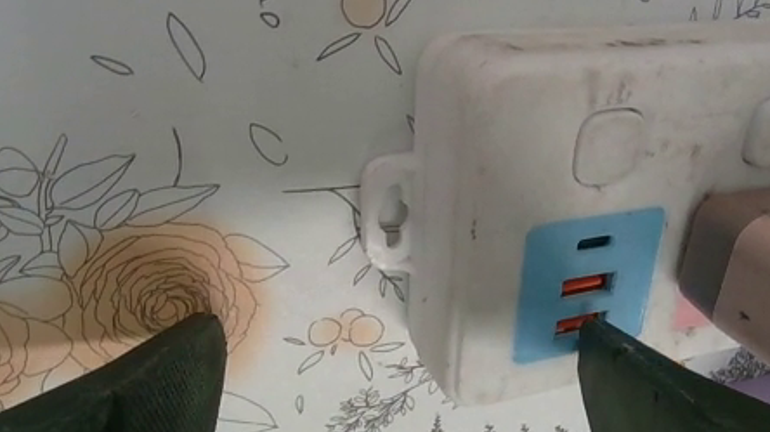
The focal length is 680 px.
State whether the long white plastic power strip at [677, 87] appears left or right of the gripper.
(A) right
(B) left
(A) right
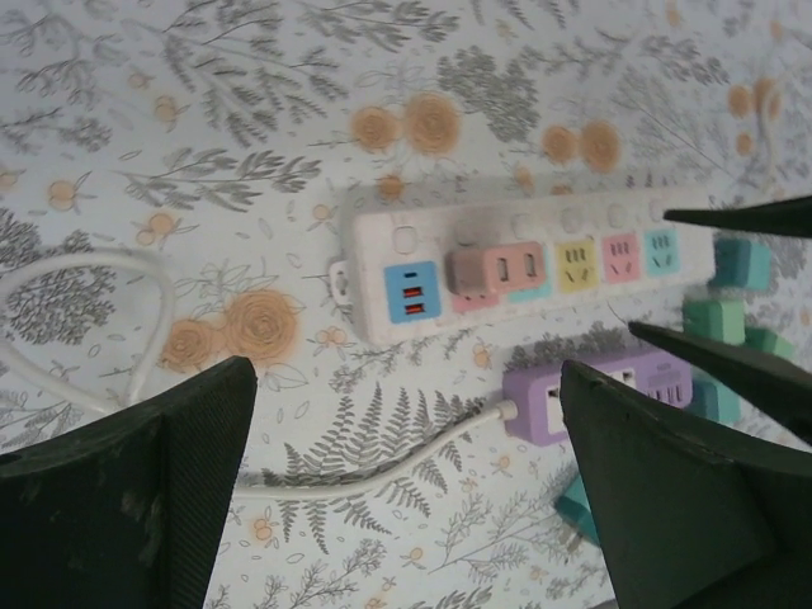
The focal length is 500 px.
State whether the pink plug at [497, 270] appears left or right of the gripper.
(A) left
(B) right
(B) right
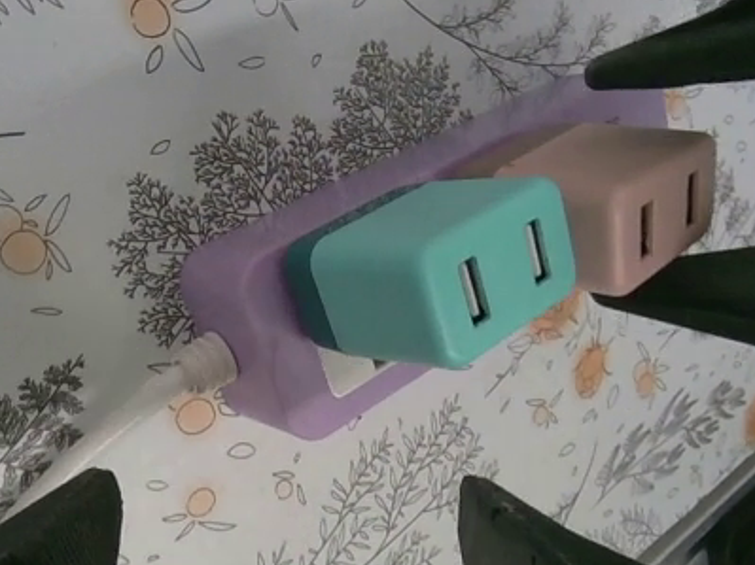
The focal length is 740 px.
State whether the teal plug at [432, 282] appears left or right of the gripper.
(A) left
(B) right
(B) right
